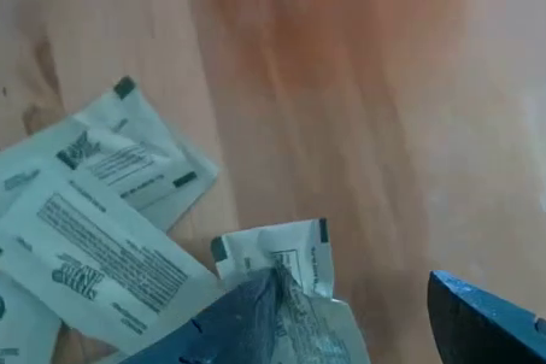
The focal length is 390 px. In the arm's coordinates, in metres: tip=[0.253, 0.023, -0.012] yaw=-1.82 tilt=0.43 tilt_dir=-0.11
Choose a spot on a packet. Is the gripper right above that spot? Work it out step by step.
Packet: at (76, 246)
Where the gripper would land: (356, 284)
Gap right in the image ≈ -0.079 m
Gap up in the image ≈ 0.011 m
Image right, in the arm's axes = (cos(yaw), sin(yaw)) = (cos(-1.82), sin(-1.82)) = (-0.247, -0.969)
Image up, in the arm's axes = (-sin(yaw), cos(yaw)) = (0.969, -0.247)
Move = gap right * image right + gap up * image up = -0.079 * (-0.247, -0.969) + 0.011 * (0.969, -0.247) = (0.030, 0.074) m
Goal = tip + move = (0.253, 0.023) + (0.030, 0.074) = (0.283, 0.097) m
Length of the move = sqrt(0.030^2 + 0.074^2) = 0.080 m
Lined up (within 0.02 m)? 0.080 >= 0.02, so no
